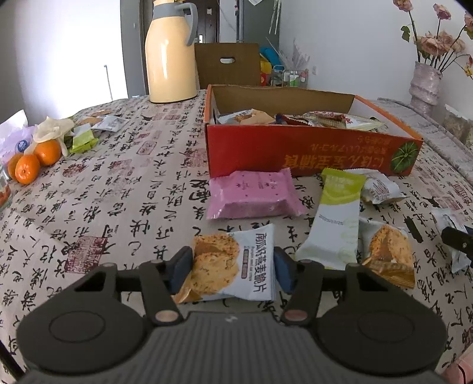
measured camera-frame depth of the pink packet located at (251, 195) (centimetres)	21
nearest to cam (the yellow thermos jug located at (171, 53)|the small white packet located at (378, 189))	small white packet
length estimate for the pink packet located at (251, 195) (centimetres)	9
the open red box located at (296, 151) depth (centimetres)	24
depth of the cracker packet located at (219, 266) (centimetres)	13
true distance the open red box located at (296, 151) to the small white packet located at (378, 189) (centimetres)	11
